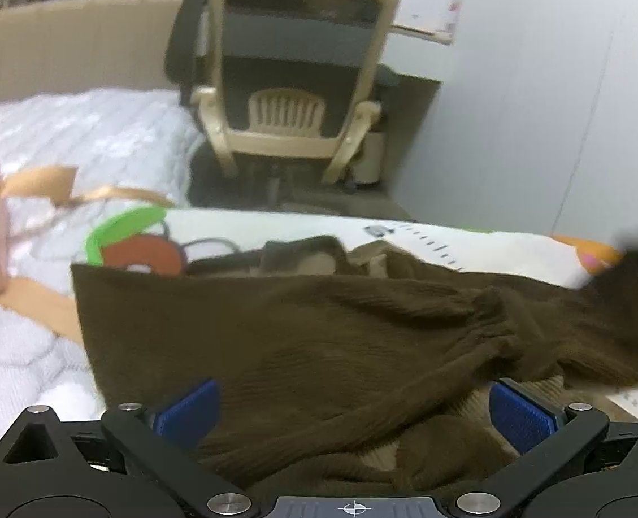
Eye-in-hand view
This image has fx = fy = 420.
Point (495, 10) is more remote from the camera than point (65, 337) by 90.2 cm.
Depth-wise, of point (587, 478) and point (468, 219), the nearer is point (587, 478).
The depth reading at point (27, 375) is 21.9 cm.
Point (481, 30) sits 124.8 cm from the camera.
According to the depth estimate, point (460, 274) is 35.1 cm from the camera.
